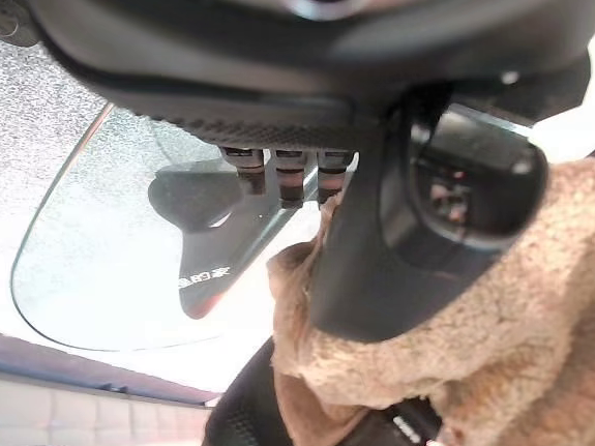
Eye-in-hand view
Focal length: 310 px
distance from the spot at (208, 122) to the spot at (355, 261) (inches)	1.8
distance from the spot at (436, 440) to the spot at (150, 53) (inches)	5.9
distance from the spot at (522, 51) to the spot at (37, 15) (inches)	2.6
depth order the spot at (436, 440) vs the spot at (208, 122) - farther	spot at (436, 440)
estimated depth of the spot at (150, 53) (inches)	1.9
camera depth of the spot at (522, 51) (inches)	1.6
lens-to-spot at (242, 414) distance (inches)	7.1
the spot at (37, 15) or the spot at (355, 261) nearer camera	spot at (37, 15)
